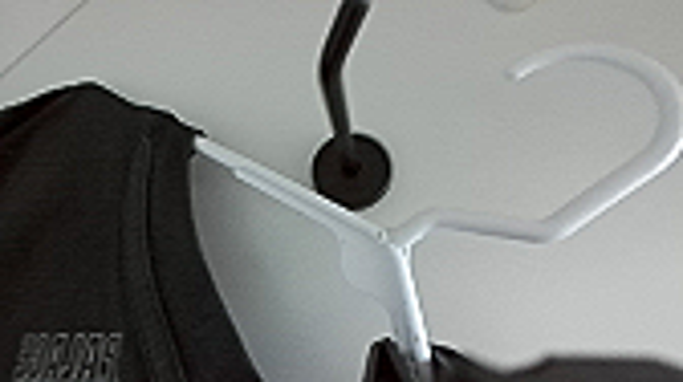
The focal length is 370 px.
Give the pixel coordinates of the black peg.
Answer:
[351,168]

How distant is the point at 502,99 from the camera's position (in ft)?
0.610

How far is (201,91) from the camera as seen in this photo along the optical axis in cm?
22.0

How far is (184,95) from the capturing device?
0.220m

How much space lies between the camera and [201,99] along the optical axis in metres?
0.219

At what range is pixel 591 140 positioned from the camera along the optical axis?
0.179 metres

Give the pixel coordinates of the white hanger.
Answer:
(396,245)

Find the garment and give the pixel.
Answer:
(87, 229)

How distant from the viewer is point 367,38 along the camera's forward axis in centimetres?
20.5

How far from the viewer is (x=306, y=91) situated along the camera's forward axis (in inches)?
8.45

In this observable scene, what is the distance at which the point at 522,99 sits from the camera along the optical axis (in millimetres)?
184
